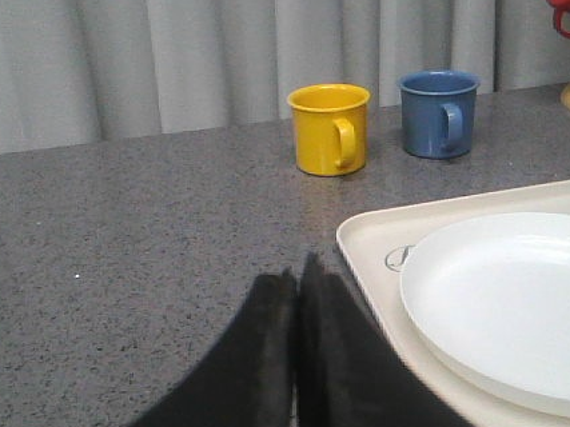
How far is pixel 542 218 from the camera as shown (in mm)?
475

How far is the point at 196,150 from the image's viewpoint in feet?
2.35

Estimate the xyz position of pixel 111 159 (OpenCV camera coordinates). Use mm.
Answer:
(-187, -58, 708)

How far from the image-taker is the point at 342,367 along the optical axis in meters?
0.09

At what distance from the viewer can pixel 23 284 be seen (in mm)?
489

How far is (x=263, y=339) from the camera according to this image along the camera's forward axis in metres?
0.10

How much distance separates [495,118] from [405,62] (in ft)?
0.42

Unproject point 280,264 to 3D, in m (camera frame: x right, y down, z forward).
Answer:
(-0.003, 0.038, 0.487)

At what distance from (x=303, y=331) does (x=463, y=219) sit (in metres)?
0.43

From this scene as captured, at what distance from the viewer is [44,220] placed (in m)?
0.58

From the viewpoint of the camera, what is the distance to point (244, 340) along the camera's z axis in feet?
0.31

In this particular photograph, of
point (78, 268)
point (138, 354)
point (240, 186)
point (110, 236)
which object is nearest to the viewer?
point (138, 354)

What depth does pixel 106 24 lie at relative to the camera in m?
0.72

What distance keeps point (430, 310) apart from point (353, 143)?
0.21 m

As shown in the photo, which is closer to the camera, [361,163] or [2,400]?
[2,400]

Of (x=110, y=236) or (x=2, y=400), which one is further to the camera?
(x=110, y=236)

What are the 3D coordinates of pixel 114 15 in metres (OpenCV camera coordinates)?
(-0.188, -0.218, 0.716)

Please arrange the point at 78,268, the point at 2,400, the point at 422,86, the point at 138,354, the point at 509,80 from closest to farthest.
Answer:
the point at 2,400, the point at 138,354, the point at 78,268, the point at 422,86, the point at 509,80

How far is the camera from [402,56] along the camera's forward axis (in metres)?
0.78

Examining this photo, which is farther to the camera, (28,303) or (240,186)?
(240,186)

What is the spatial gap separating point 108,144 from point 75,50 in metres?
0.11

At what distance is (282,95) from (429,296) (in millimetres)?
412

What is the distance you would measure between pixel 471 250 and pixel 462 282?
35mm
